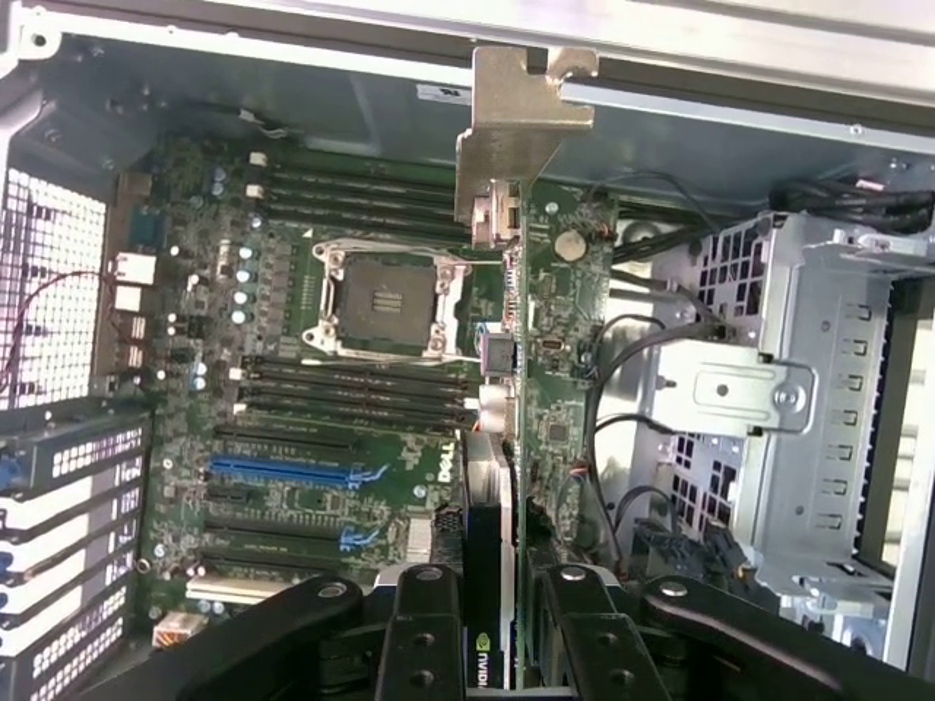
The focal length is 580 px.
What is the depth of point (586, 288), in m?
0.378
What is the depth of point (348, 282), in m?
0.371
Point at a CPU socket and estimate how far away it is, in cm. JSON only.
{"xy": [390, 298], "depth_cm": 37.2}
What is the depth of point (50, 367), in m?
0.297
